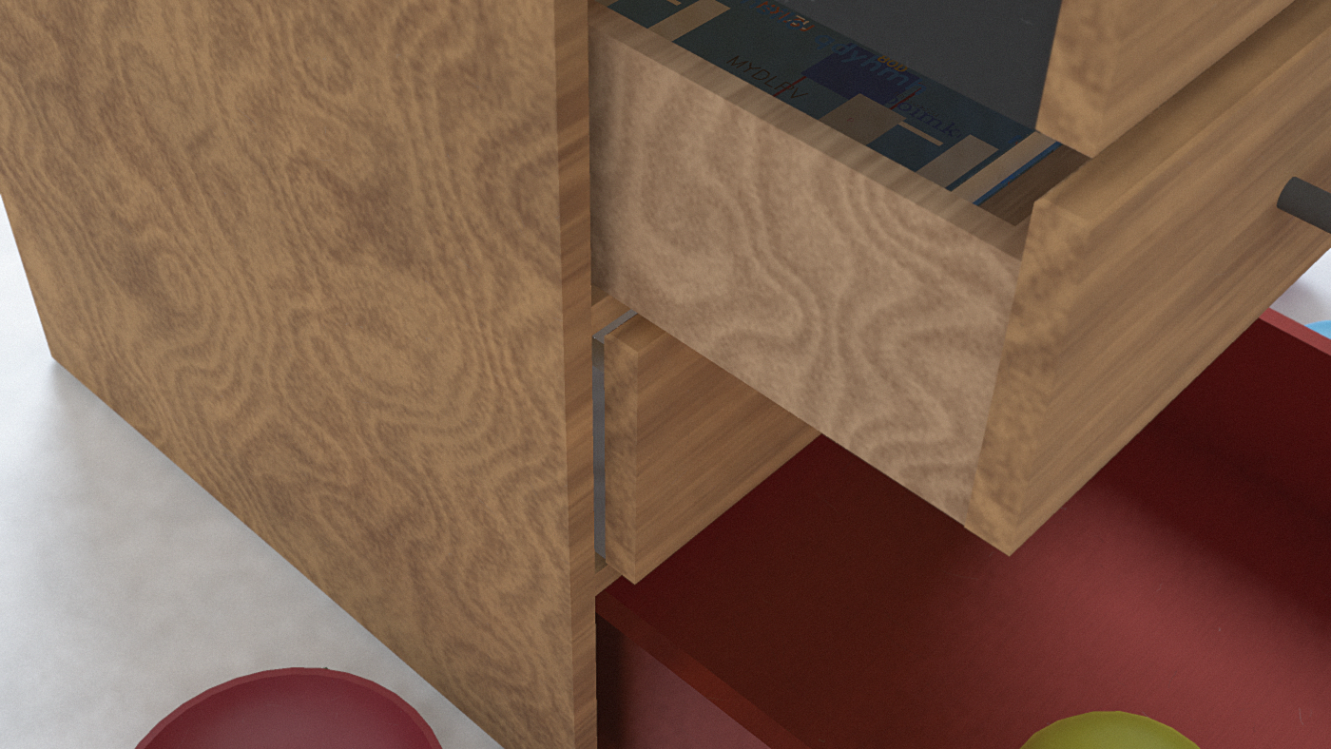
> depth from camera for point x=498, y=306
A rough figure will do.
It's roughly 44 cm from the lens.
> depth from camera for point x=1216, y=692
A rough figure will do.
It's roughly 60 cm from the lens.
> depth from camera for point x=658, y=131
A rough figure will do.
It's roughly 38 cm from the lens.
